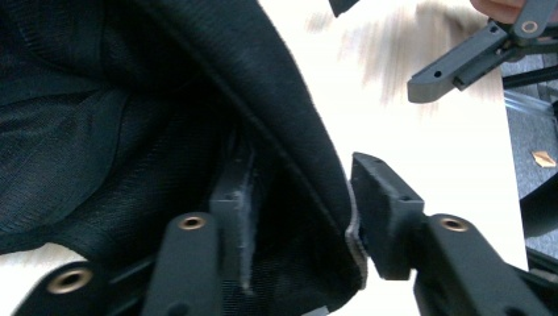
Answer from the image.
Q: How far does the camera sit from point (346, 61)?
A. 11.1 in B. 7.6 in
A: B.
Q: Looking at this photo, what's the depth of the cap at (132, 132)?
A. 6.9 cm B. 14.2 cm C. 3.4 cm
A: B.
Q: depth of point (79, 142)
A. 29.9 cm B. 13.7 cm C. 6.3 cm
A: B.
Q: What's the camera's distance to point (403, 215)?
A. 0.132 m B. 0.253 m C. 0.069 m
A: C.
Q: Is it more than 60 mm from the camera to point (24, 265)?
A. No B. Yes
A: B.
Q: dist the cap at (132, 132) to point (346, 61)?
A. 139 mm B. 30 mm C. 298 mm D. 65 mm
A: A.
